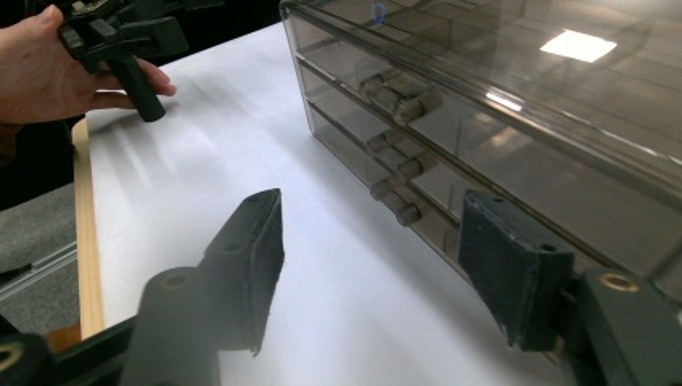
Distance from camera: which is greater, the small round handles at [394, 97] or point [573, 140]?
Between the small round handles at [394, 97] and point [573, 140], the one lying at greater depth is the small round handles at [394, 97].
